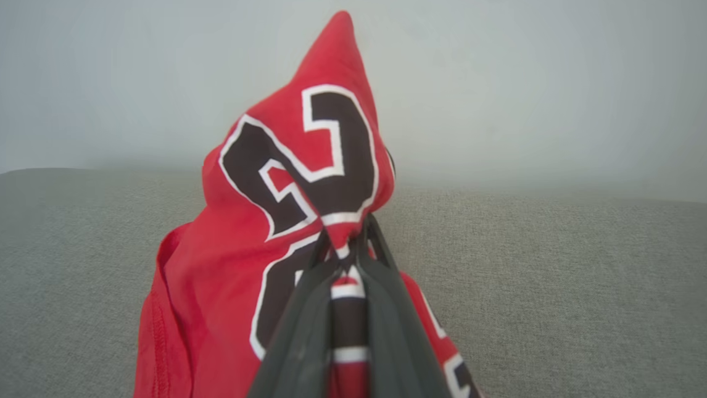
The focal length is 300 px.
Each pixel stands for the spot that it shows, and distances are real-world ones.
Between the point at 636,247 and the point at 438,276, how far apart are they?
0.155 m

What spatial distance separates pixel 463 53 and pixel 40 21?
1.671 feet

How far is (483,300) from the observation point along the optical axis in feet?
0.615

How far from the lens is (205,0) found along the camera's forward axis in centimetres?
30.6

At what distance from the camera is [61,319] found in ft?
0.602

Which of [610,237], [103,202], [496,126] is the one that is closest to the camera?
[610,237]

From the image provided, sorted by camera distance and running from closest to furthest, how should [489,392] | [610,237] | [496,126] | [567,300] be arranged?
1. [489,392]
2. [567,300]
3. [610,237]
4. [496,126]

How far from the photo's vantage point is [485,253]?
0.212 metres

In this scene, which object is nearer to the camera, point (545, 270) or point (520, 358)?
point (520, 358)

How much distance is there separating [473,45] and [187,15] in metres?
0.306

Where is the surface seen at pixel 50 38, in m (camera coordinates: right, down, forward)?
(-0.388, -0.205, 0.367)

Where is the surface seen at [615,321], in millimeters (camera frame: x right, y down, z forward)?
(157, 74, 175)

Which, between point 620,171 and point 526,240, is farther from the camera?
point 620,171

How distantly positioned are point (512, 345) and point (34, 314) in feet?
0.954

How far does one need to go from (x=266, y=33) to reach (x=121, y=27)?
0.179 meters

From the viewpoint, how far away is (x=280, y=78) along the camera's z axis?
0.357m

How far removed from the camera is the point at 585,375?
15.5 centimetres

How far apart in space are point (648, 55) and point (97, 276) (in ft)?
1.623

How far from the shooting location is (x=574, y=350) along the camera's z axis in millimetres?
165

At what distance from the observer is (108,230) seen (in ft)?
0.771

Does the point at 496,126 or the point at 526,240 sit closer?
the point at 526,240

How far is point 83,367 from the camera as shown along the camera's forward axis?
0.540 ft

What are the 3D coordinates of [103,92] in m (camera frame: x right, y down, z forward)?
(-0.349, -0.149, 0.414)
